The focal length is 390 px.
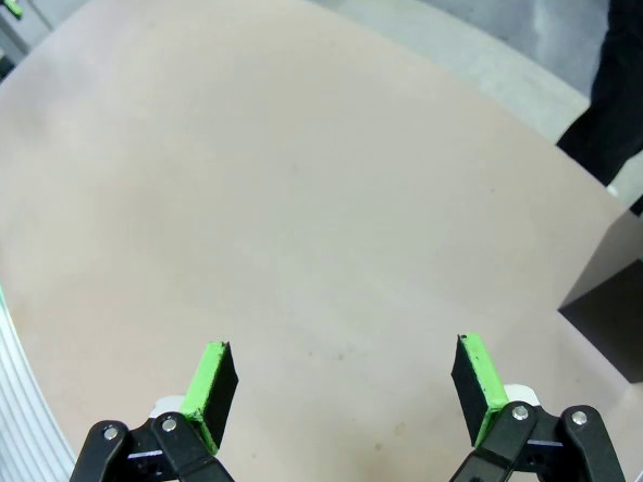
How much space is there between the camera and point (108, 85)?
1.699 ft

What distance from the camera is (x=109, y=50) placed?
1.829 feet

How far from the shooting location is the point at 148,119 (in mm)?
467

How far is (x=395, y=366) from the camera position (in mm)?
314

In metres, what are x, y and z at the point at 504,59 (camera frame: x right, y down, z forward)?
(0.796, -0.795, 1.472)

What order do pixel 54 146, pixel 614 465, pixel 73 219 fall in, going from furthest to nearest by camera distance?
pixel 54 146
pixel 73 219
pixel 614 465

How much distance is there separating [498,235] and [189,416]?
12.48 inches

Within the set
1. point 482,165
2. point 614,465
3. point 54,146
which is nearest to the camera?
point 614,465

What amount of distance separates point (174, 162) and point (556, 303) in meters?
0.424

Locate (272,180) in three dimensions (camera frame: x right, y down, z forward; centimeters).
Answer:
(-5.0, -6.2, 39.7)

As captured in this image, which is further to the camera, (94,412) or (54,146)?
(54,146)

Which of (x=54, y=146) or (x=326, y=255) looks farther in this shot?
(x=54, y=146)

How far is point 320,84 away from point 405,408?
0.353 meters

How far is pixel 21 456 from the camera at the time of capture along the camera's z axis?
0.468 m

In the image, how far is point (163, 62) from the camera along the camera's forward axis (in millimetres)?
507

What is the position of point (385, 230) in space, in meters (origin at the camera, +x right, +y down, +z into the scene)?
(0.059, -0.010, 0.358)

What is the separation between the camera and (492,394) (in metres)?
0.098

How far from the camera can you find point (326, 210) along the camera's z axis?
37.4 centimetres

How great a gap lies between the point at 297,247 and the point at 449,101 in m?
0.228

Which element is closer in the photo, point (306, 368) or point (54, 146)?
point (306, 368)

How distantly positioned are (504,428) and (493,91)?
1.617m

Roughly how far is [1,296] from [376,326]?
2.351 ft

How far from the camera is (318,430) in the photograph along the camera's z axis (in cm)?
30.4
